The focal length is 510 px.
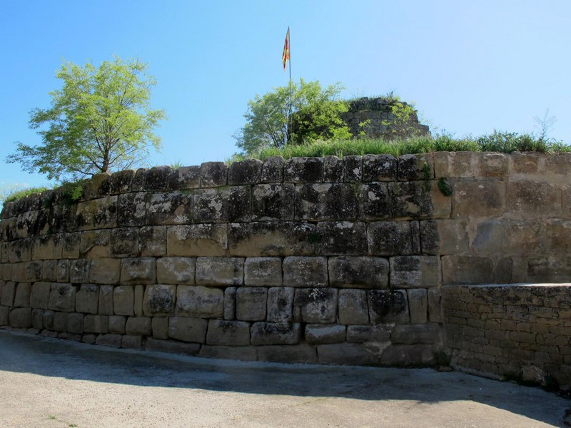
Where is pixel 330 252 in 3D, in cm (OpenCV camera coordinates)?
(68, 59, 768)

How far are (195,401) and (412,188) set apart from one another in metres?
4.33

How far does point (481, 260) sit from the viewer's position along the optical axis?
7.52 metres

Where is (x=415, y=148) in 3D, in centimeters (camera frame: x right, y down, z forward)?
(208, -105, 809)

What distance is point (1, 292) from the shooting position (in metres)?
11.4

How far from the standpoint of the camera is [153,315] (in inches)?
331

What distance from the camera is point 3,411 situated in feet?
16.6

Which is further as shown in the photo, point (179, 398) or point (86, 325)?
point (86, 325)

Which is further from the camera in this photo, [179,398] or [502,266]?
[502,266]

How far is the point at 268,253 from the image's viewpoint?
310 inches

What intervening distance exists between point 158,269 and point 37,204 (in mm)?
4056

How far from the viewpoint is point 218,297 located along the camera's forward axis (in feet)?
26.3

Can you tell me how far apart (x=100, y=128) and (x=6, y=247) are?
11.9ft

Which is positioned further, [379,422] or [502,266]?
[502,266]

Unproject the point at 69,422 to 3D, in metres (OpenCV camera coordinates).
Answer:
(-2.04, 1.98, 4.80)

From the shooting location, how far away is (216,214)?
8.18m

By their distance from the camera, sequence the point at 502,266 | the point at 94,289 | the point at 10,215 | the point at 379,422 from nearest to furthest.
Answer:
the point at 379,422
the point at 502,266
the point at 94,289
the point at 10,215

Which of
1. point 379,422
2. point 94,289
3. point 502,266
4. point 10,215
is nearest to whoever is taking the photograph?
point 379,422

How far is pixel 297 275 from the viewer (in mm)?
7707

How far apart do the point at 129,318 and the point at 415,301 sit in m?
4.74

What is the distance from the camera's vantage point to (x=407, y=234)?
24.8 ft

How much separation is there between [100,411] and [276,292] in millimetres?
3225

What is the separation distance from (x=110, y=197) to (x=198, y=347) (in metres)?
3.22
